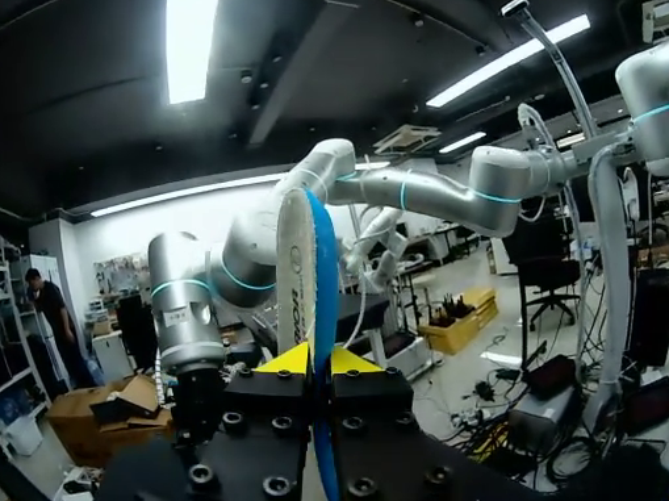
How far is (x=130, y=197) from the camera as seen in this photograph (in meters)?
3.543

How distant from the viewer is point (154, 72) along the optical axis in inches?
80.44

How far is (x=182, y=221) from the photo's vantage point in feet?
14.017

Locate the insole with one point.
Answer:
[308, 304]

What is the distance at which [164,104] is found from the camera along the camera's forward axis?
8.725 feet

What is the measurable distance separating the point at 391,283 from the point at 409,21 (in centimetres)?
299.4

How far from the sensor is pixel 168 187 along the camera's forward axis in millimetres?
3822

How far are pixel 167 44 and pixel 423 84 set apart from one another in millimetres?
4192

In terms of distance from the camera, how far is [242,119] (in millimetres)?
3716

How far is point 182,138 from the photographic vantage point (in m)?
3.620

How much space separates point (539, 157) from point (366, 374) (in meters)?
0.757

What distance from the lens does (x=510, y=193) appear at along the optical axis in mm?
459

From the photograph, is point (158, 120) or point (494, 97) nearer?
point (158, 120)

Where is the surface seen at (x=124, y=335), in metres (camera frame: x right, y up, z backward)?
(-2.539, -1.068, -2.554)

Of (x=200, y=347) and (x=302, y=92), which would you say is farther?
(x=302, y=92)

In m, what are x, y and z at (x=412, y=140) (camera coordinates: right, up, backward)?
(1.531, 2.141, -4.979)

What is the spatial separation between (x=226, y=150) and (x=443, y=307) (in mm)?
4020

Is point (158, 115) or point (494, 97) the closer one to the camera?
point (158, 115)
